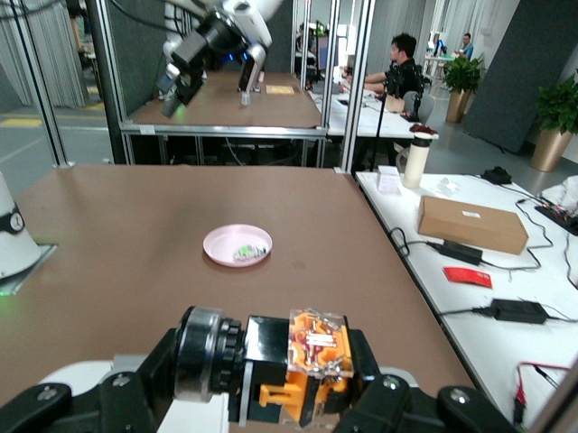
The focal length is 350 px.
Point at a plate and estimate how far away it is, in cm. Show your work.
Location: (226, 239)
Endpoints: (203, 245), (272, 245)
Size in the image = 272 - 203 = 69 px
Physical size ~ 18.3 cm
Depth = focal length * physical size / size in the image = 350 * 18.3 / 69 = 92.8 cm
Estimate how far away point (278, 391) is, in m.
0.122
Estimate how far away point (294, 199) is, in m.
1.239
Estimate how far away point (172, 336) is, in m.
0.128
